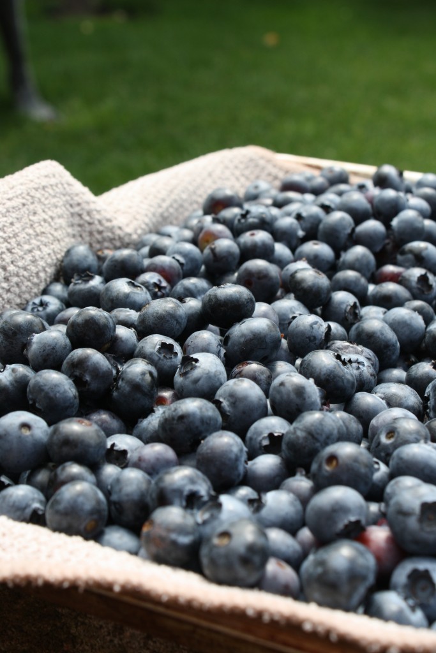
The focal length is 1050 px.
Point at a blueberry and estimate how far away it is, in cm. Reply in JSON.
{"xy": [338, 575], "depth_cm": 20.7}
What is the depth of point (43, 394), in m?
0.252
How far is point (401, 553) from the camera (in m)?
0.221
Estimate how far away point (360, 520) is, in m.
0.220
